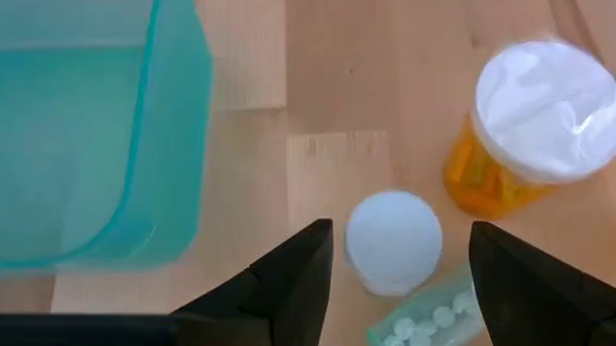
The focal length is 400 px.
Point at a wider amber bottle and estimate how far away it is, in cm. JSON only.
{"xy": [530, 130], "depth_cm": 11.5}
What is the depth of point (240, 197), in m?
0.174
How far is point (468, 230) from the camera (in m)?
0.171
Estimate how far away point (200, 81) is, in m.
0.176
